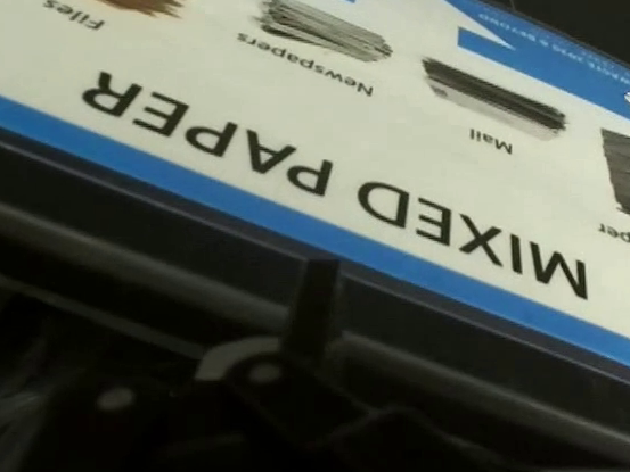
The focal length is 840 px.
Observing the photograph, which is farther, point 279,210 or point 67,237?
point 279,210

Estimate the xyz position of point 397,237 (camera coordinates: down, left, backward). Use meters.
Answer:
(0.000, -0.022, -0.220)

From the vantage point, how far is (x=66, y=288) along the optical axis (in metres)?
0.192

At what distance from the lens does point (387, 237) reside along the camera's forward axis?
0.717 ft

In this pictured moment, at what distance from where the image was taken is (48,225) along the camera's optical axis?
0.606 ft

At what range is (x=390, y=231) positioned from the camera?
0.724 ft

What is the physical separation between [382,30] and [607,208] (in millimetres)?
110

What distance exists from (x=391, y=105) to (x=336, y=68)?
2.3cm

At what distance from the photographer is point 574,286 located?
0.231 metres

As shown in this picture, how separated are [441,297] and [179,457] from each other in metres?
0.107

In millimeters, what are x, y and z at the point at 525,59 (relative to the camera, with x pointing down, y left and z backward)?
(-75, -90, -346)

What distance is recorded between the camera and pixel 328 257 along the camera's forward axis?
0.205 metres

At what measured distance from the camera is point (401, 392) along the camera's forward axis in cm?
19.2

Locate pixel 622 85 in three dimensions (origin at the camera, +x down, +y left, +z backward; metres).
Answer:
(-0.068, -0.140, -0.364)

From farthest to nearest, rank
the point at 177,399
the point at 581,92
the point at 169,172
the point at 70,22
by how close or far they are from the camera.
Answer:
the point at 581,92
the point at 70,22
the point at 169,172
the point at 177,399

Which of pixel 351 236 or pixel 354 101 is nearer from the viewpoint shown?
pixel 351 236

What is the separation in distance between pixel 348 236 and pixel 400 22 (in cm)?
14.6

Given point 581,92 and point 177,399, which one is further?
point 581,92

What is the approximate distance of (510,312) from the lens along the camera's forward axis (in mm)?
212

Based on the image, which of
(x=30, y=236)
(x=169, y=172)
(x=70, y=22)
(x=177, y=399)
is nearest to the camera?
(x=177, y=399)

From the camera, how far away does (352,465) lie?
9.0 centimetres

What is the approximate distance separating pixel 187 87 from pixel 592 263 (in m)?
0.129

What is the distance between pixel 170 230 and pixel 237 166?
33mm
